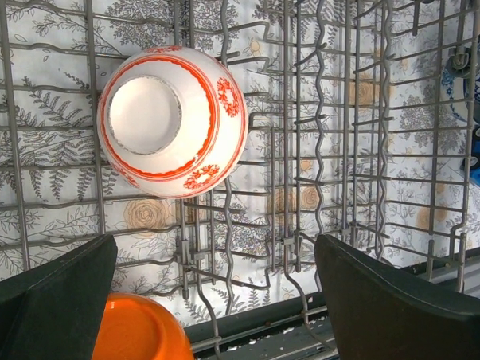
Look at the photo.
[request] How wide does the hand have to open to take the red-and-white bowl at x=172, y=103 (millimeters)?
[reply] 101 mm
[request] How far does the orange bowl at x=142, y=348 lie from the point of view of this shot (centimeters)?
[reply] 21.0 cm
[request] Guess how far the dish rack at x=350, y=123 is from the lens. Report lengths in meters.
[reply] 0.403 m
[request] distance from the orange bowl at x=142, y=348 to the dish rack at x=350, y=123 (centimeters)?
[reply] 33.1 cm
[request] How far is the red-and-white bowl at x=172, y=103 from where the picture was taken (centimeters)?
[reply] 20.2 cm
